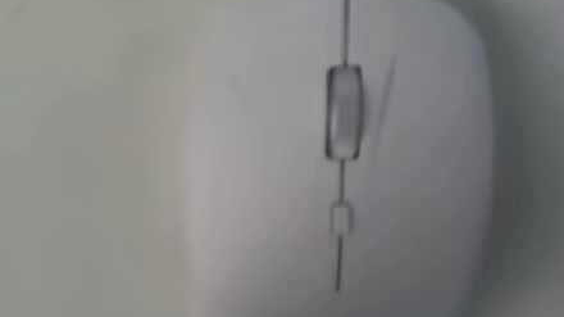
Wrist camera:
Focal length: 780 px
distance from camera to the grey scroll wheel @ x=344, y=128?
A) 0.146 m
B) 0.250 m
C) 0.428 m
A
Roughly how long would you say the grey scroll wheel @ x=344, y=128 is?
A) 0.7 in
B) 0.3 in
A
